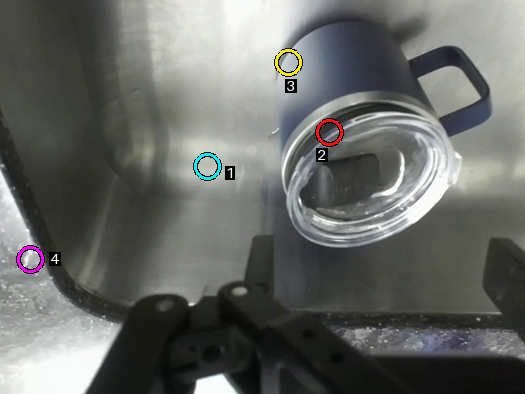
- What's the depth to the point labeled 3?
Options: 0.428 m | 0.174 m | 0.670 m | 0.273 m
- 0.273 m
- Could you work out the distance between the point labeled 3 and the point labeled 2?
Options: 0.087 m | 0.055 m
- 0.087 m
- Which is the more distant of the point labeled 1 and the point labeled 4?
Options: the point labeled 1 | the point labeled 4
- the point labeled 1
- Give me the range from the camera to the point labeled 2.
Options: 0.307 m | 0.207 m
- 0.207 m
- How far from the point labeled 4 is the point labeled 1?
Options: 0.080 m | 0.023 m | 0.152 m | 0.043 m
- 0.152 m
